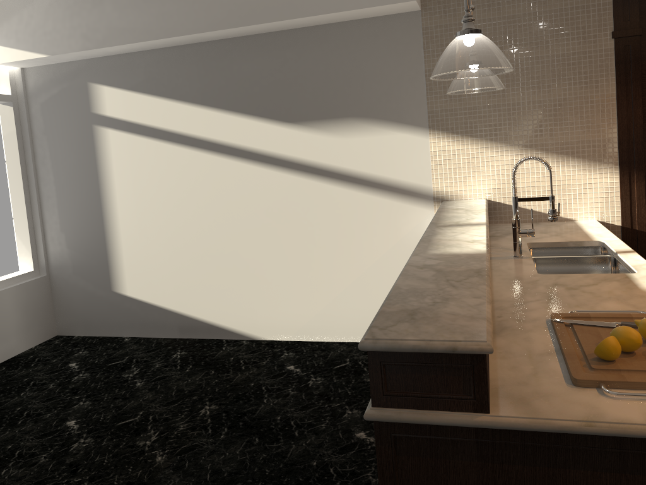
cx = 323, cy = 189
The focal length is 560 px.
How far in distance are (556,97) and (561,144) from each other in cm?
32

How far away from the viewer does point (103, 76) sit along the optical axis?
482 cm

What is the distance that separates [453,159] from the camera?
160 inches

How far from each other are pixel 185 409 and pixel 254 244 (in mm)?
1459

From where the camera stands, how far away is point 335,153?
170 inches

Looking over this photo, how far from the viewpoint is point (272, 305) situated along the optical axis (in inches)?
181

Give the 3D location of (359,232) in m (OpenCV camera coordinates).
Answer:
(0.28, 0.33, 4.33)

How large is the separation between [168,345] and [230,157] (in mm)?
1681

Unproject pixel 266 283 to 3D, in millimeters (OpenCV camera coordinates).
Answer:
(-465, 775, 4592)

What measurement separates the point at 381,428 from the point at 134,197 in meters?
3.90

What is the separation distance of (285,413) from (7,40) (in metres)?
3.81

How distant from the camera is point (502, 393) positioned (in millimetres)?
1448

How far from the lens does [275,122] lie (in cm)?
442

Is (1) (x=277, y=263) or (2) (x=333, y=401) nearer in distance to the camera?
(2) (x=333, y=401)

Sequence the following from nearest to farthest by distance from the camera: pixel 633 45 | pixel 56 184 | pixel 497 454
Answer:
1. pixel 497 454
2. pixel 633 45
3. pixel 56 184

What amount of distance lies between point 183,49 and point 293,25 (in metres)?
1.00

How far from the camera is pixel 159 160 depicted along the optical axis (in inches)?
187

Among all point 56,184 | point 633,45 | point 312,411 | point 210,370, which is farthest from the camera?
point 56,184

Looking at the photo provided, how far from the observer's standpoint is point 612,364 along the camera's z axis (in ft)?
4.98

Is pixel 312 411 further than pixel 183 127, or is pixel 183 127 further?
pixel 183 127

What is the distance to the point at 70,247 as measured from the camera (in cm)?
510

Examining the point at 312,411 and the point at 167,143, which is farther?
the point at 167,143

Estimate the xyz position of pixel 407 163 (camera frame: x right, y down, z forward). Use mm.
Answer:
(631, -194, 4171)
